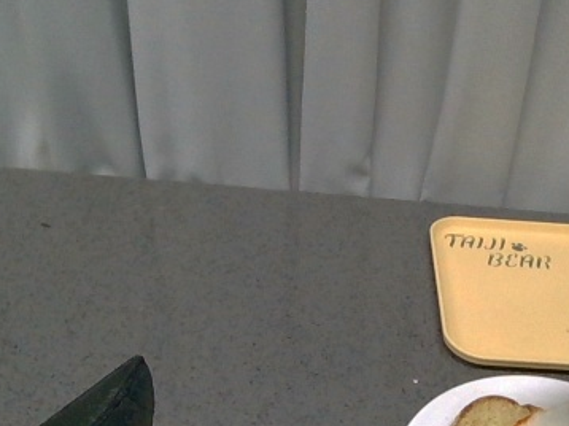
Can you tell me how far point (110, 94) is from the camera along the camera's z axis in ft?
2.442

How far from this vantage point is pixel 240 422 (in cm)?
44.3

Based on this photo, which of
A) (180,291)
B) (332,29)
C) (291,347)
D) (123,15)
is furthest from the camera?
(123,15)

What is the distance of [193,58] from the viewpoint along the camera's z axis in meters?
0.697

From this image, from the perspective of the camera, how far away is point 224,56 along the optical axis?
689 mm

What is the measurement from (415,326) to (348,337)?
0.061 m

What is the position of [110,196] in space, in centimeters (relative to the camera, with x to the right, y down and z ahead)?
(-19.4, -1.7, 74.3)

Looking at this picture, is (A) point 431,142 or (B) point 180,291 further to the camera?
(A) point 431,142

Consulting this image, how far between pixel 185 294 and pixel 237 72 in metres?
0.254

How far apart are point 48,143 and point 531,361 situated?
1.957 feet

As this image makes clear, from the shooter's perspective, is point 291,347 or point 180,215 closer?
point 291,347

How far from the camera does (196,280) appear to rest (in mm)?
597

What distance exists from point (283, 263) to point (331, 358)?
0.476 feet

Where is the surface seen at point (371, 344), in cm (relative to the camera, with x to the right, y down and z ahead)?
(7.2, 10.9, 51.7)

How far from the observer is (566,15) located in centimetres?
61.0

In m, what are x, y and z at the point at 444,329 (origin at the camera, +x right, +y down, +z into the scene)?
(0.133, 0.097, 0.512)

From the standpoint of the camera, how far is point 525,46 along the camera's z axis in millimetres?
624

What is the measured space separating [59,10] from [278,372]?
0.443 metres

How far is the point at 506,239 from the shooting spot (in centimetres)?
66.2

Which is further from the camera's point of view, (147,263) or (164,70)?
(164,70)

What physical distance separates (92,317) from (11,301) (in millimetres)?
79

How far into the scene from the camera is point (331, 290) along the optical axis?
22.99 inches

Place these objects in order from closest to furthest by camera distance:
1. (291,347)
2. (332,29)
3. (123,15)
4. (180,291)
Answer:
(291,347) < (180,291) < (332,29) < (123,15)
